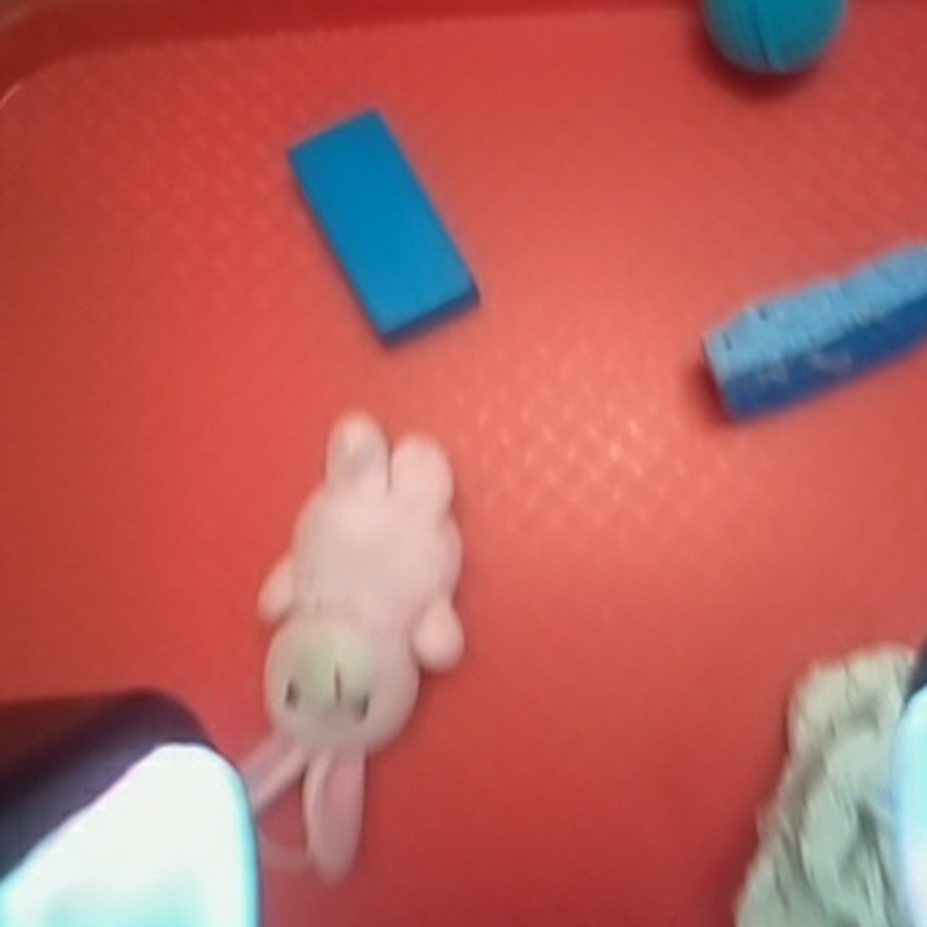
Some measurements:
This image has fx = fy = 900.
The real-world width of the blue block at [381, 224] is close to 2.9 cm.
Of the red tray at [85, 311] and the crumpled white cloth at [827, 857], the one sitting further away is the red tray.
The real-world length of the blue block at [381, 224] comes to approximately 6.3 cm.
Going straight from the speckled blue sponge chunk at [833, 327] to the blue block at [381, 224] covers 12.2 cm.
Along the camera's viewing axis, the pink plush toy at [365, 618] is 20.9 cm out.
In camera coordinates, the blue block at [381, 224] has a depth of 24.1 cm.
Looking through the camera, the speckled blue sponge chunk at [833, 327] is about 22.9 cm away.
